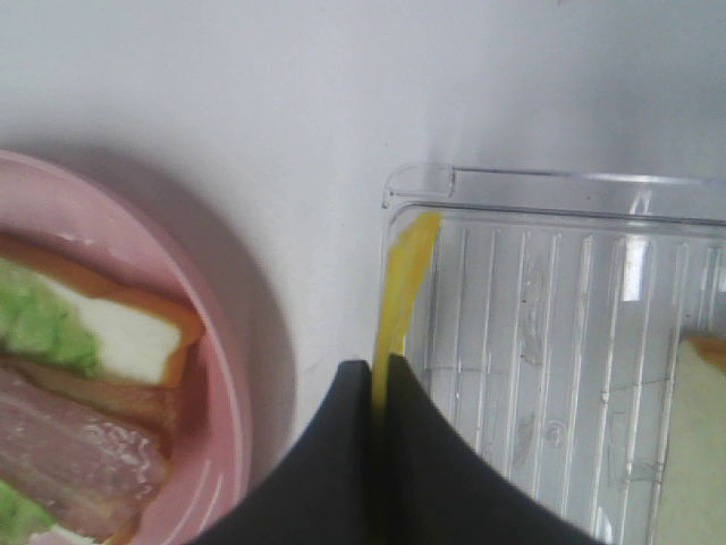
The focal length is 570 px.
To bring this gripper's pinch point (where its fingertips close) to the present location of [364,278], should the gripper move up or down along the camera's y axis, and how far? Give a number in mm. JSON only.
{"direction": "up", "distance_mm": 21}

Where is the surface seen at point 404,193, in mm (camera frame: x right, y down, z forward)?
(16, -22, 217)

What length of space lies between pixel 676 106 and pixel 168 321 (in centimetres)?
19.8

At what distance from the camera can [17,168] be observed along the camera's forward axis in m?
0.212

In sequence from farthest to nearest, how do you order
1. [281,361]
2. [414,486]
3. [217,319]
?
[281,361] > [217,319] > [414,486]

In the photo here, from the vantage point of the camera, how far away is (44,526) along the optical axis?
0.227 metres

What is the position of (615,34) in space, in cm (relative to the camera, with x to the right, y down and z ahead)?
(8.8, -7.6, 20.1)

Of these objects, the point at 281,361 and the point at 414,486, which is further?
the point at 281,361

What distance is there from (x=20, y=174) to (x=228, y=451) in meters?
0.132

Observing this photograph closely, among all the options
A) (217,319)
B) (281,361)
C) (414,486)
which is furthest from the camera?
(281,361)

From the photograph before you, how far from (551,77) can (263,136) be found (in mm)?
109

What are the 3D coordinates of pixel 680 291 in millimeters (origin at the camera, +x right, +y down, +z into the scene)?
(116, 14, 209)

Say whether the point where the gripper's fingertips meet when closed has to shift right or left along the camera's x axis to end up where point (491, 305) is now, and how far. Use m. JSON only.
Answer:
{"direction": "right", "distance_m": 0.049}

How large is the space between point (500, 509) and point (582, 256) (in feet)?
0.532

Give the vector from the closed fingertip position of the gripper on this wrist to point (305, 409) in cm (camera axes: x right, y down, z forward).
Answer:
(-2.4, 3.4, 11.4)

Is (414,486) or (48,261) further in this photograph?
(48,261)

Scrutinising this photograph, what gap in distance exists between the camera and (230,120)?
0.222 metres

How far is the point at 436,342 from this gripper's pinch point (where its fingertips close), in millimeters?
107

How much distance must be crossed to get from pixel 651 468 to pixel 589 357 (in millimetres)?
49

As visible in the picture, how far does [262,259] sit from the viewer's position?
0.749ft

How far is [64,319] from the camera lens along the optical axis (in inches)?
8.40

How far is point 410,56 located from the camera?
0.211 m

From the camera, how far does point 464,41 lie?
20.8 centimetres

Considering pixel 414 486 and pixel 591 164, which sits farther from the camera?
pixel 591 164

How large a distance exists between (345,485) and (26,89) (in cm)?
22.9

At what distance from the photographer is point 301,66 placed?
0.708 ft

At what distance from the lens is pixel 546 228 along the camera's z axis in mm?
212
